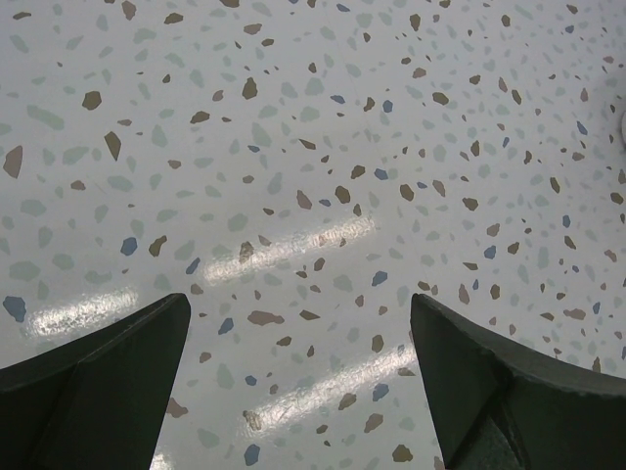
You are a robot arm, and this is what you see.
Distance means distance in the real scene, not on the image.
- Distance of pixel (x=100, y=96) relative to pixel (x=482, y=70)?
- roughly 42.4 centimetres
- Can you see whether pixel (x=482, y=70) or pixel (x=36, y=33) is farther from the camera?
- Pixel (x=482, y=70) is farther.
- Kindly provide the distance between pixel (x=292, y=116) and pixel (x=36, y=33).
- That's roughly 23.3 centimetres.
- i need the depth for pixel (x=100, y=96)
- Its depth is about 33.3 centimetres.
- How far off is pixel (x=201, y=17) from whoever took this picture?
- Roughly 37.7 centimetres.
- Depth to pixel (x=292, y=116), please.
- Its depth is about 38.0 centimetres.
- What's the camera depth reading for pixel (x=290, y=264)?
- Looks like 34.6 centimetres.
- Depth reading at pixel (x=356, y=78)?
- It's 41.1 centimetres away.
